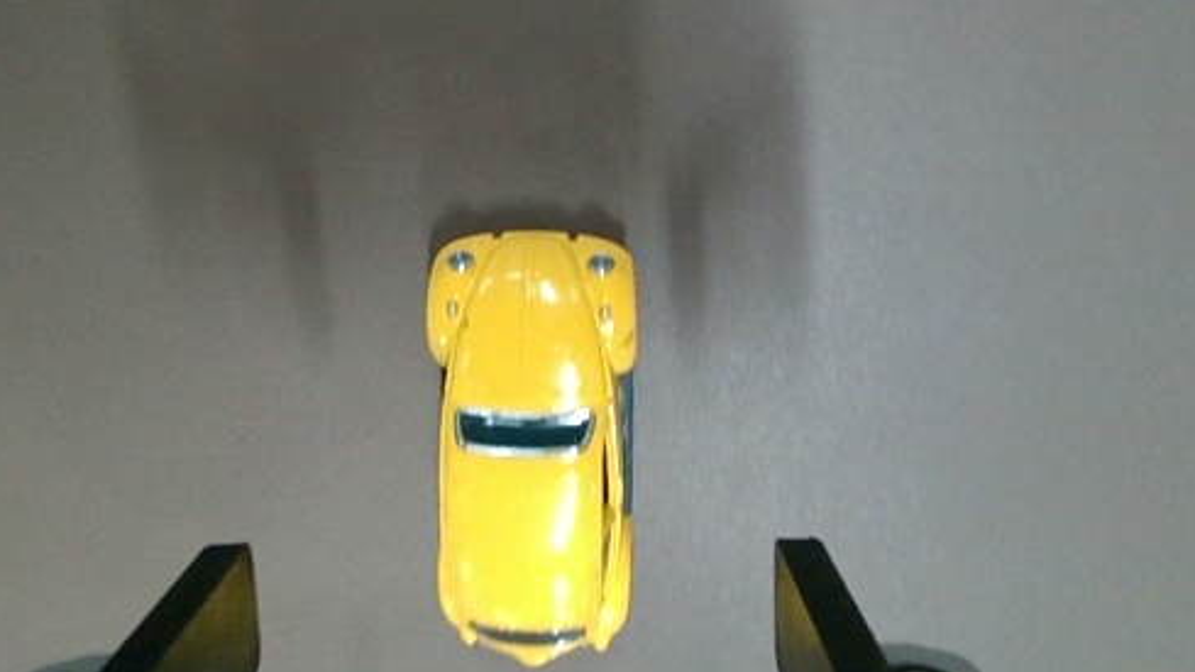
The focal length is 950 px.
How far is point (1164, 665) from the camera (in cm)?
22.9
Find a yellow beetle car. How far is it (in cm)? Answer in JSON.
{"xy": [533, 309], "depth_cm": 19.2}
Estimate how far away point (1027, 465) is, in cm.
22.2
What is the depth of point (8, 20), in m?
0.216
